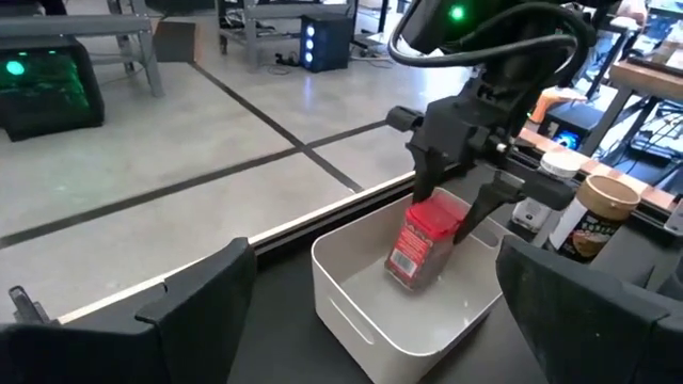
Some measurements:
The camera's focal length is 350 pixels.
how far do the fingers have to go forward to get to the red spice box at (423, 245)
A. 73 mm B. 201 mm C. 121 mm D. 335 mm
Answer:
B. 201 mm
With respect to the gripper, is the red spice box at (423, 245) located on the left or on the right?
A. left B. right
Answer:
B. right
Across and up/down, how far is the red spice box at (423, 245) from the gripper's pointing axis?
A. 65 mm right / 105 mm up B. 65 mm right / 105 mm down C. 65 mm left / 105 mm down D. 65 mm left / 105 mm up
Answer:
B. 65 mm right / 105 mm down
